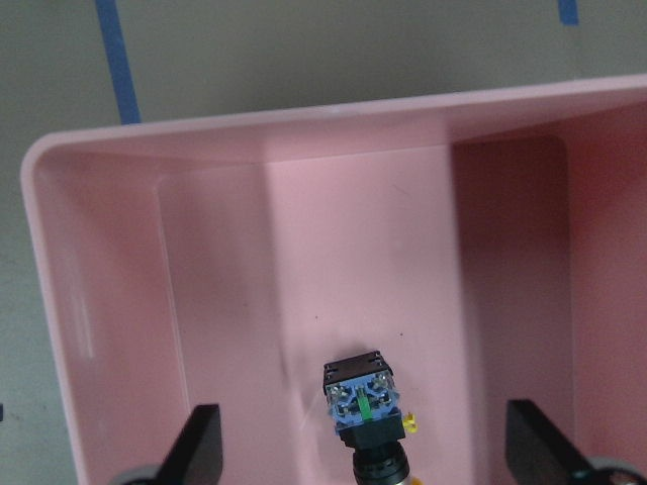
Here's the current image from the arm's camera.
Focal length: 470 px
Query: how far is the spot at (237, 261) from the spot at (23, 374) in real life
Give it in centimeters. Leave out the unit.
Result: 13.3
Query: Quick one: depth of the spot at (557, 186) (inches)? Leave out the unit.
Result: 9.9
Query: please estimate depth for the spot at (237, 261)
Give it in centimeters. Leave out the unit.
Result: 24.7
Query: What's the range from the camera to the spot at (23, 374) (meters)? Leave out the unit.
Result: 0.253
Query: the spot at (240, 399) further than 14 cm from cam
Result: Yes
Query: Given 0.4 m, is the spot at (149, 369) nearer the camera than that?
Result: Yes
